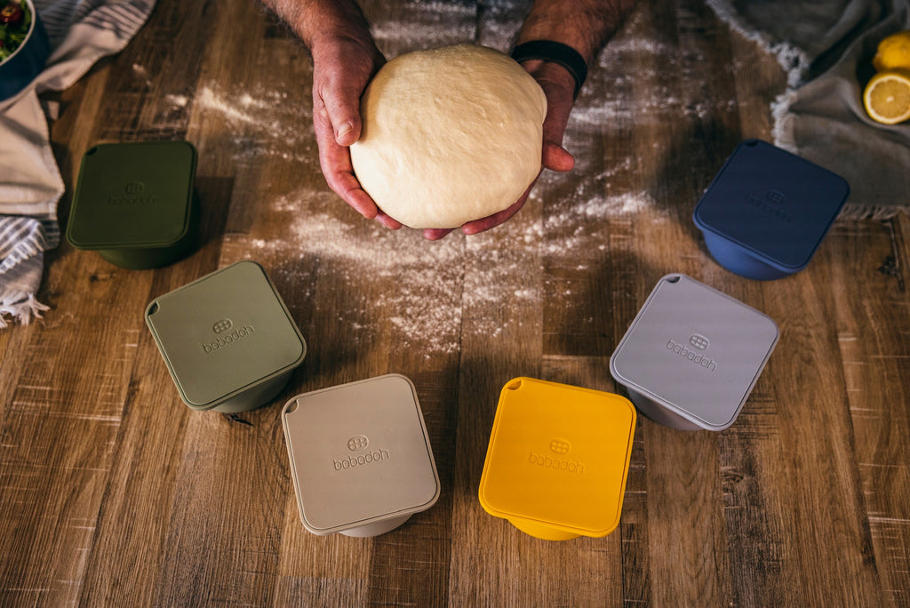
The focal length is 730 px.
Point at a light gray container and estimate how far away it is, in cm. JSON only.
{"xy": [693, 354], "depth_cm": 68.0}
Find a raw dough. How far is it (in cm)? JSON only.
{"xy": [449, 136], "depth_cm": 60.7}
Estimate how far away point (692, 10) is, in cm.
92.7
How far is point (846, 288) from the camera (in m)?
0.787
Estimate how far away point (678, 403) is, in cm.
66.4
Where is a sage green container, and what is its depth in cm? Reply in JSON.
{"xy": [227, 339], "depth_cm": 68.2}
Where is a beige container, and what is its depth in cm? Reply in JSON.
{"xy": [359, 456], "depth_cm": 64.7}
